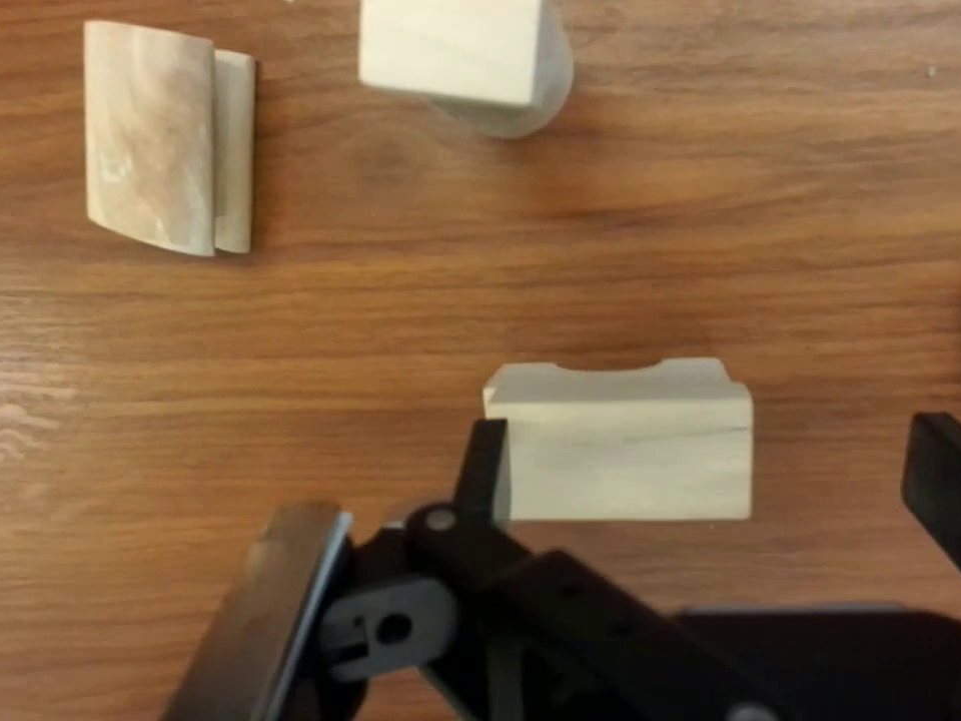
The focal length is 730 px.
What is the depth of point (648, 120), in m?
0.194
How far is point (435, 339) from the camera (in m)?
0.213
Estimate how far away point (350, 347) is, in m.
0.216
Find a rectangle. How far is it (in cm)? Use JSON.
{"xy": [633, 465], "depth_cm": 17.3}
